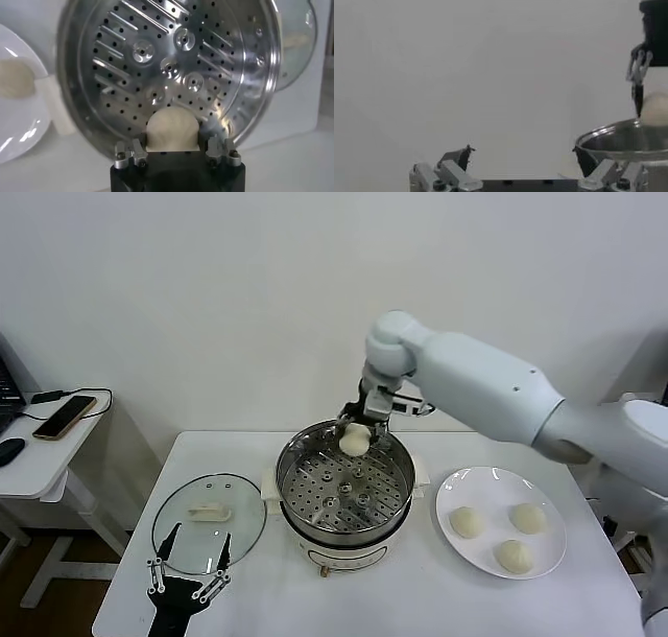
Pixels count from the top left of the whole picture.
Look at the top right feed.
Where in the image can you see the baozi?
[659,110]

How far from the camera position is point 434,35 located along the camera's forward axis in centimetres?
68.6

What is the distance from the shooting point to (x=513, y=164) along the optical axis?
27.48 inches

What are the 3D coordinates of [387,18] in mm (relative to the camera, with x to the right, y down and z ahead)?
(-277, -190, 680)

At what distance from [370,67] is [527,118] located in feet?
1.320

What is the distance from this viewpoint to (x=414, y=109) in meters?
0.687

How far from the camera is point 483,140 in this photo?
2.279 feet

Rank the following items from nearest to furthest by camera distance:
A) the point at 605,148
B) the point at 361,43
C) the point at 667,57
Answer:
the point at 667,57, the point at 605,148, the point at 361,43

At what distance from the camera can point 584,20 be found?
2.292 ft

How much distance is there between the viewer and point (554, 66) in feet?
2.290

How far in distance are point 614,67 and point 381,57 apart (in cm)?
58.4

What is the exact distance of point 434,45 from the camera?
686 mm

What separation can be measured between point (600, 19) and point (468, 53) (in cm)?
34.8

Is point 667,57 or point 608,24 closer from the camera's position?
point 667,57

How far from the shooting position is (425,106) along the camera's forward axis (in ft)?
2.258

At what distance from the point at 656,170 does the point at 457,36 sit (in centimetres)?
53.3

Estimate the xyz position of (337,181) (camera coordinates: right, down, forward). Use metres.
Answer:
(-0.394, 0.206, 0.683)

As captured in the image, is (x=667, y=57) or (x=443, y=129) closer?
(x=667, y=57)
